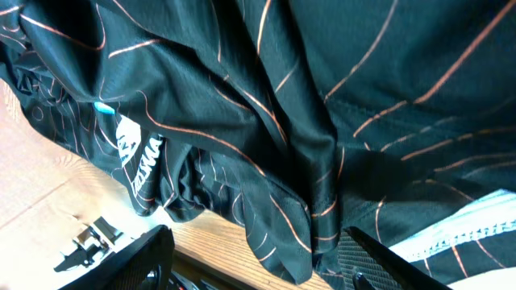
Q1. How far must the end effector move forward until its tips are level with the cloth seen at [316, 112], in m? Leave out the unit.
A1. 0.011

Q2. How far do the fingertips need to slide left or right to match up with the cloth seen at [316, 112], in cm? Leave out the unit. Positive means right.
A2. 2.0

